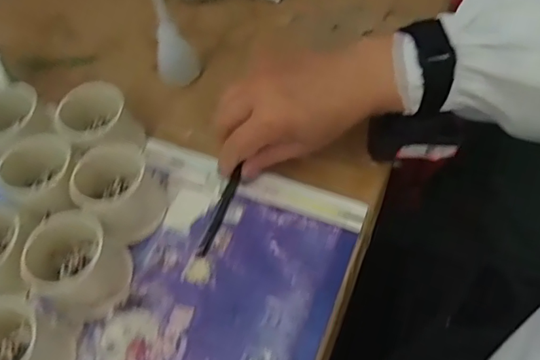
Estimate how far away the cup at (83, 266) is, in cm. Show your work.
Edge pixels: (35, 227), (117, 305)
True span ≈ 7.6 cm
Span in pixels = √((117 − 35)² + (305 − 227)²) = 113 px
Focal length ≈ 490 px
Distance from the camera = focal length × true span / span in pixels = 490 × 7.6 / 113 = 33.0 cm
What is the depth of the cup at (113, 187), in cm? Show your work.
Edge pixels: (83, 154), (160, 223)
True span ≈ 7.6 cm
Span in pixels = √((160 − 83)² + (223 − 154)²) = 103 px
Distance from the camera = focal length × true span / span in pixels = 490 × 7.6 / 103 = 36.2 cm
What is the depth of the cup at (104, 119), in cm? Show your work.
Edge pixels: (54, 125), (141, 125)
True span ≈ 7.0 cm
Span in pixels = 141 − 54 = 87 px
Distance from the camera = focal length × true span / span in pixels = 490 × 7.0 / 87 = 39.4 cm
